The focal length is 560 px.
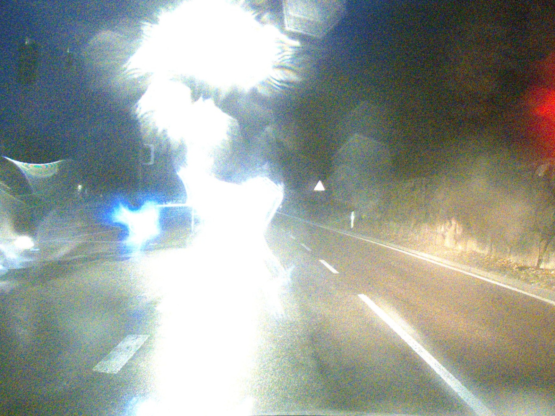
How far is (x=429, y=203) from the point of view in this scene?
20.4 meters

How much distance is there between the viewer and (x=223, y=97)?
26.5 metres

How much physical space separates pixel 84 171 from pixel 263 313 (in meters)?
12.4

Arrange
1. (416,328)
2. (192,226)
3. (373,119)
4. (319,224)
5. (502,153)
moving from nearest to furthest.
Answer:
(416,328), (502,153), (192,226), (373,119), (319,224)

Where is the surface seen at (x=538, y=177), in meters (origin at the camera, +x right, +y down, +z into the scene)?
(5.94, -0.66, 12.58)

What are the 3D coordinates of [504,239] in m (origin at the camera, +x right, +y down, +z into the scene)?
(5.82, 0.77, 14.22)

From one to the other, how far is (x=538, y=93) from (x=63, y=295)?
17.9 m

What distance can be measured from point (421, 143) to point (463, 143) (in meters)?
5.25

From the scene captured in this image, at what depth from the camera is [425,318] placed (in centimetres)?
762

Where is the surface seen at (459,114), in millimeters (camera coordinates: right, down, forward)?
(8681, -4252, 26435)

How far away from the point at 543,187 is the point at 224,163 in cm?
1679

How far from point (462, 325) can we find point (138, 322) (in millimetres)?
4197

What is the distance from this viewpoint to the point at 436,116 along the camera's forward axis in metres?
30.2

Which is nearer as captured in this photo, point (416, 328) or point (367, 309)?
point (416, 328)

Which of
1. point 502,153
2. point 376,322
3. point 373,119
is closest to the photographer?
point 376,322

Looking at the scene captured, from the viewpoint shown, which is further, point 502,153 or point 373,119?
point 373,119

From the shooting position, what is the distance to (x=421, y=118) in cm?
3111

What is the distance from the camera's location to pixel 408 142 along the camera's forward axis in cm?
3541

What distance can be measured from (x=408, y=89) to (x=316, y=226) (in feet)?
51.1

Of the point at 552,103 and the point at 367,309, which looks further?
the point at 552,103

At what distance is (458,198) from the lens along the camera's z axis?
17.7 meters

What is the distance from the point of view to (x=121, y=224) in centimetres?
1870

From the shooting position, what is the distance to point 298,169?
4522cm
